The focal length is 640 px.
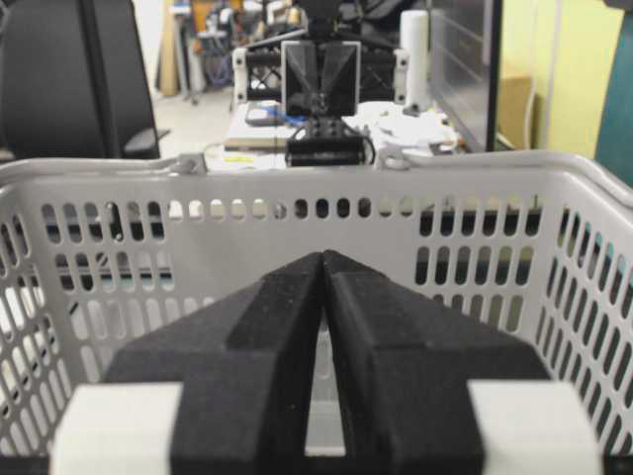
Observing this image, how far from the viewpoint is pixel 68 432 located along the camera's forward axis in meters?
0.081

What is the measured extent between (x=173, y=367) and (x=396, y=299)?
4.4 centimetres

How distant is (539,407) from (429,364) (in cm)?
1.4

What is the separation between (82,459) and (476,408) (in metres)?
0.048

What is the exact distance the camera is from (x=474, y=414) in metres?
0.079

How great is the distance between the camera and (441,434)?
0.257 feet

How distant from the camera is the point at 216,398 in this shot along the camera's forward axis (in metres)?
0.080

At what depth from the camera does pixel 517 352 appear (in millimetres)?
85

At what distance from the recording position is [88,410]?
8.0 centimetres

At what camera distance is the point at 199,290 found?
1.693 feet

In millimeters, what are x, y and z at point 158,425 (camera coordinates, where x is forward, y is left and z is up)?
(79, 19, -22)

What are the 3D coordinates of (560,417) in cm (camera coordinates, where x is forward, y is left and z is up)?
(7.9, -3.1, -2.1)

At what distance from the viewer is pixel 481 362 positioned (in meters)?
0.086

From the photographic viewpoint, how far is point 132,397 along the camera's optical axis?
8.0cm

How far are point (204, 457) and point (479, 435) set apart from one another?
0.110 feet

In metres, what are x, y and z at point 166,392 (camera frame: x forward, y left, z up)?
(0.080, 0.018, -0.018)
